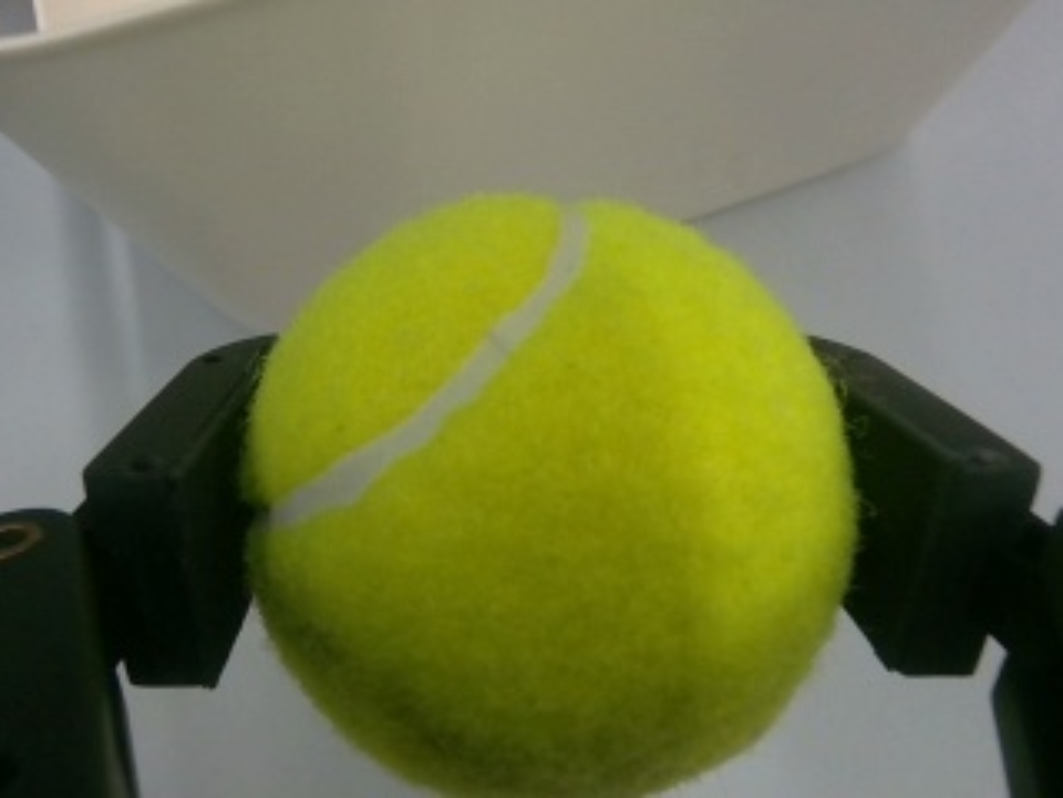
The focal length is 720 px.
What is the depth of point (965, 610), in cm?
7.3
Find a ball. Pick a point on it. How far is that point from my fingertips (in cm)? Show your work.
Where the fingertips would meet: pixel (530, 454), depth ≈ 11.2 cm
Ball: pixel (546, 473), depth ≈ 5.3 cm
Ahead = object depth − fingertip depth = 5.3 − 11.2 = -5.9 cm
Right of the fingertips ≈ -0.4 cm
Down from the fingertips ≈ -0.3 cm
Straight-line distance = √(ahead² + right² + down²) = √((-5.9)² + (-0.4)² + (-0.3)²) = 5.9 cm
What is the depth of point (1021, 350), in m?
0.218
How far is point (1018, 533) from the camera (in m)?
0.069
